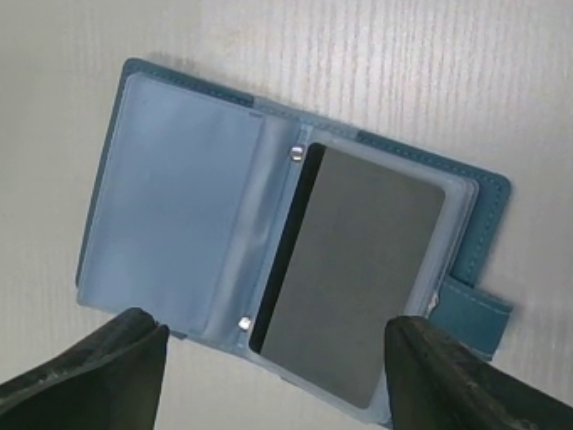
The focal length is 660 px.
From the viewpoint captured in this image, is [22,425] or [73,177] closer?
[22,425]

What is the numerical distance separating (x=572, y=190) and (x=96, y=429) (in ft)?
0.595

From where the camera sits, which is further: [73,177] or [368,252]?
[73,177]

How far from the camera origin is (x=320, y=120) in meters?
0.251

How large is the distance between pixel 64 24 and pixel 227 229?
0.398 feet

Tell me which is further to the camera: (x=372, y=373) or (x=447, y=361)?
(x=372, y=373)

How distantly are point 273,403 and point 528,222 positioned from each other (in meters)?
0.123

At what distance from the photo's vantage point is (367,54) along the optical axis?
244 millimetres

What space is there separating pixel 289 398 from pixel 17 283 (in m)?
0.145

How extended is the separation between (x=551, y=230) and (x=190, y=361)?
15.4 cm

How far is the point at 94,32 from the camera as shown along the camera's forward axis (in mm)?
286

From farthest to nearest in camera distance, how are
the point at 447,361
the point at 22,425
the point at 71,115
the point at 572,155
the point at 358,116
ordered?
the point at 71,115 → the point at 358,116 → the point at 572,155 → the point at 447,361 → the point at 22,425

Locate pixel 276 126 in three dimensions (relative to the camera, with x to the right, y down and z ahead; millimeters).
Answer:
(-4, -33, 248)

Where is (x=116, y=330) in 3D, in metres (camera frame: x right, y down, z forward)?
(-0.032, 0.021, 0.122)

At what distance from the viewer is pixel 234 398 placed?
275 mm

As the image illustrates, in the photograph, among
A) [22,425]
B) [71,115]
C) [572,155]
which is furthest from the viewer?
[71,115]

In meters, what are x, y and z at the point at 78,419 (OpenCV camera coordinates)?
(-0.028, 0.027, 0.087)

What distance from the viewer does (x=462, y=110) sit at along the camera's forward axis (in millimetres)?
233

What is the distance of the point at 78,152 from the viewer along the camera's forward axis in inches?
11.58

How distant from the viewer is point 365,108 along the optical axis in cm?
24.6

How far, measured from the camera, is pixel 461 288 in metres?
0.227

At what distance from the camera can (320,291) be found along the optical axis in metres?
0.245

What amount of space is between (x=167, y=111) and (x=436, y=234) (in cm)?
10.8
